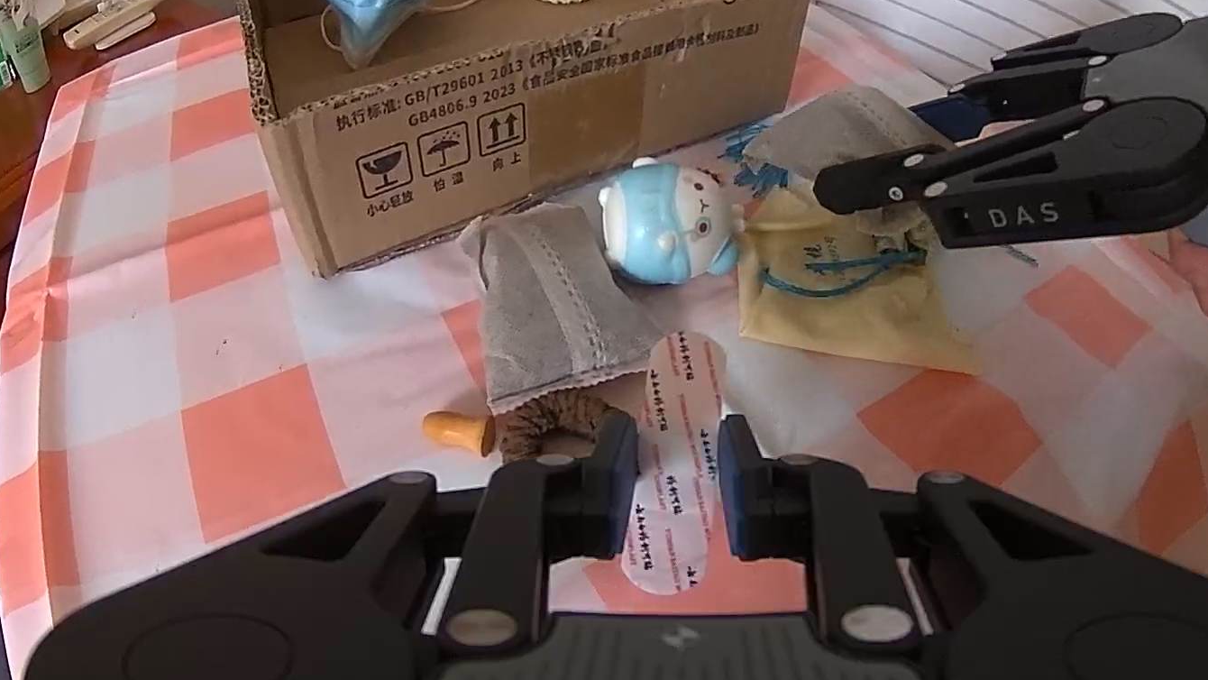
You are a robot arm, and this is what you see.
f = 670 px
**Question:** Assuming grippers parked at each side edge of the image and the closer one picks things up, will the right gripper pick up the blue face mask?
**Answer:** no

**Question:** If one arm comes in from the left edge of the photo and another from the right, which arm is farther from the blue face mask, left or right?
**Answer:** right

